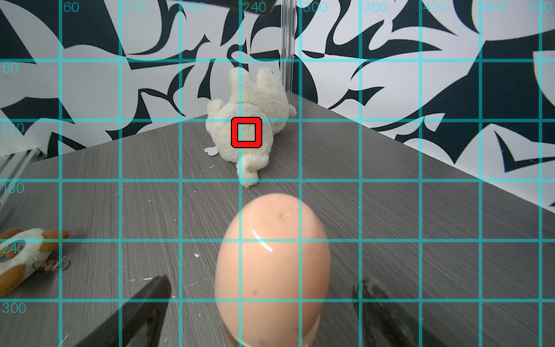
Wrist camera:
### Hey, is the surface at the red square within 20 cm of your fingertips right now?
No.

